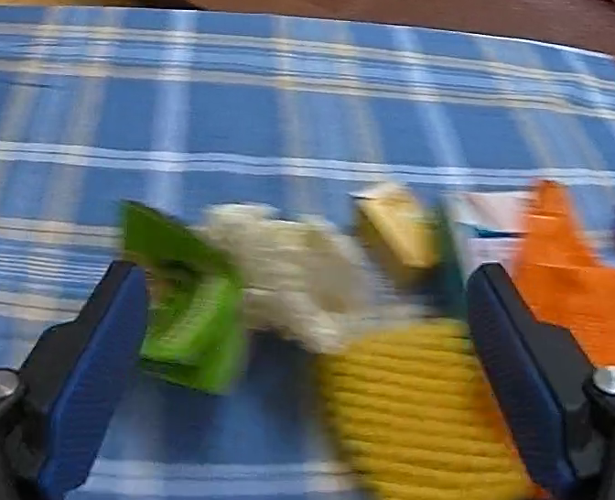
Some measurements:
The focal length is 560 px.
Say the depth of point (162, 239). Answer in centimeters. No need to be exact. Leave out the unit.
20
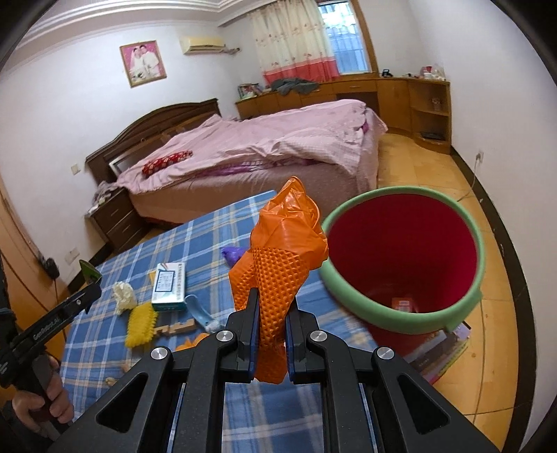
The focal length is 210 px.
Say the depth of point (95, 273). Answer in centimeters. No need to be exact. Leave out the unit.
19
